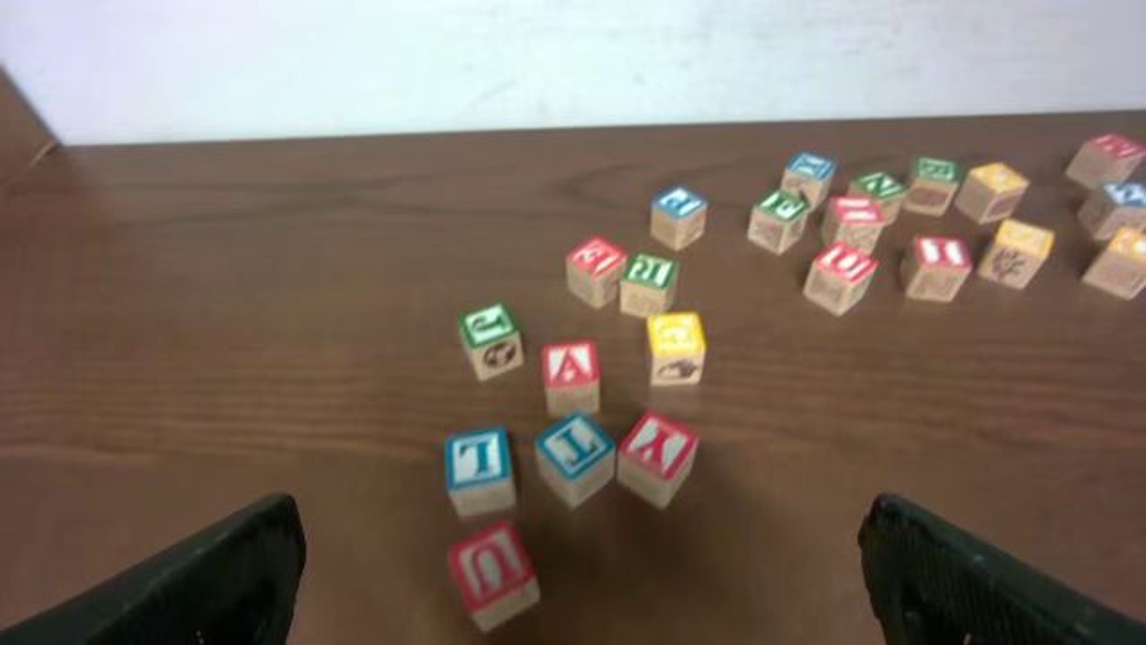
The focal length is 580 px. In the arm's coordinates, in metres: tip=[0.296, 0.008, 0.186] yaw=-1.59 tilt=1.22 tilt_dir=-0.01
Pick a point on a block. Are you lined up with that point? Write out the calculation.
Block: pixel (658, 447)
Spot straight below the gripper: below the image
Error right in the image ~ 0.036 m
Error up in the image ~ 0.114 m
Image right, in the arm's axes = (cos(yaw), sin(yaw)) = (cos(-1.59), sin(-1.59)) = (-0.019, -1.000)
Image up, in the arm's axes = (-sin(yaw), cos(yaw)) = (1.000, -0.019)
Move = error right * image right + error up * image up = 0.036 * (-0.019, -1.000) + 0.114 * (1.000, -0.019) = (0.113, -0.038) m
Goal = tip + move = (0.296, 0.008) + (0.113, -0.038) = (0.409, -0.030) m
Distance to move = sqrt(0.113**2 + (-0.038)**2) = 0.119 m
Lined up (within 0.02 m)? 0.119 >= 0.02, so no
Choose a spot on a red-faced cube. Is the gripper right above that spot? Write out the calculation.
Red-faced cube: pixel (937, 260)
Spot straight below the gripper: below the image
Error right in the image ~ 0.225 m
Error up in the image ~ 0.243 m
Image right, in the arm's axes = (cos(yaw), sin(yaw)) = (cos(-1.59), sin(-1.59)) = (-0.019, -1.000)
Image up, in the arm's axes = (-sin(yaw), cos(yaw)) = (1.000, -0.019)
Move = error right * image right + error up * image up = 0.225 * (-0.019, -1.000) + 0.243 * (1.000, -0.019) = (0.239, -0.230) m
Goal = tip + move = (0.296, 0.008) + (0.239, -0.230) = (0.535, -0.222) m
Distance to move = sqrt(0.239**2 + (-0.230)**2) = 0.332 m
Lined up (within 0.02 m)? 0.332 >= 0.02, so no
